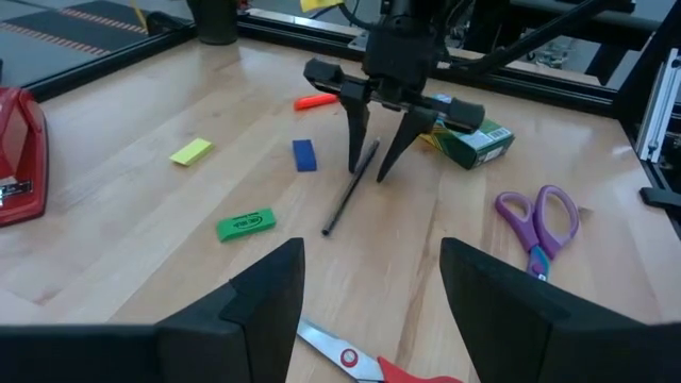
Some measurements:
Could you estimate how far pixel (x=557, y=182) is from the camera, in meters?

~0.385 meters

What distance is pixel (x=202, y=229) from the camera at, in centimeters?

~29.4 centimeters

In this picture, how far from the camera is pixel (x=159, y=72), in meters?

~0.513 meters

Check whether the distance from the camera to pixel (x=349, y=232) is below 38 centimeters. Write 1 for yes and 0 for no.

1

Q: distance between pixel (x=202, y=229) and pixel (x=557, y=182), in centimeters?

~37.4 centimeters

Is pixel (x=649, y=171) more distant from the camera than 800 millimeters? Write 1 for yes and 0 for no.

0

